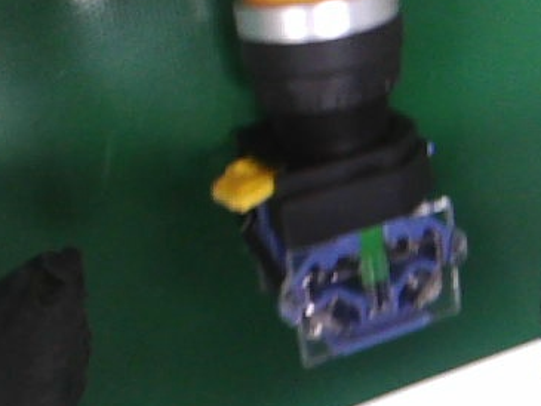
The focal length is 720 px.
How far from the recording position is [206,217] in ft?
0.505

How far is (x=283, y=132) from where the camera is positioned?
0.129 m

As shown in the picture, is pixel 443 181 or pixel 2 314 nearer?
pixel 2 314

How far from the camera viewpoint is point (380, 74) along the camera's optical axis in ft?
0.401

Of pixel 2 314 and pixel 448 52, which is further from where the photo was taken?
pixel 448 52

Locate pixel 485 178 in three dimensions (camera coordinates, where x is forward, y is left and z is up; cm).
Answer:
(16.5, -5.0, 0.6)

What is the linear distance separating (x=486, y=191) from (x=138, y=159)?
0.260 feet

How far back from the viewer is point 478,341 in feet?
0.622

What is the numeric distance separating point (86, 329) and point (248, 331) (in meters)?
0.059

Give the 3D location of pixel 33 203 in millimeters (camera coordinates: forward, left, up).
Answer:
(143, 45, 0)

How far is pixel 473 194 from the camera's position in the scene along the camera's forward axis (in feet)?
0.545

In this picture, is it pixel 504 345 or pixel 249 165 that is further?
pixel 504 345

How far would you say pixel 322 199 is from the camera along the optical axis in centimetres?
12.6

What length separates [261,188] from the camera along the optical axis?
4.99 inches

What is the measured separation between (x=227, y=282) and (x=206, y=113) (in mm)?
38

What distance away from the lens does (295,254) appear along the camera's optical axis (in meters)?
0.133

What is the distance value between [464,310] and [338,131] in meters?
0.078

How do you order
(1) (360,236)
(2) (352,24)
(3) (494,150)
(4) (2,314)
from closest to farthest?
(4) (2,314)
(2) (352,24)
(1) (360,236)
(3) (494,150)

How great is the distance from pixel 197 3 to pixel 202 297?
2.45 inches

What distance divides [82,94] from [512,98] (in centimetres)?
9.1

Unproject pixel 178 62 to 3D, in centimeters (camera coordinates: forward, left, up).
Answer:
(14.1, 1.8, 2.7)

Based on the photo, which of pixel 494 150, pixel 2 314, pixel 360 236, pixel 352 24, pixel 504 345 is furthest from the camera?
pixel 504 345

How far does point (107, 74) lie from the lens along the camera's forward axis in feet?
0.455
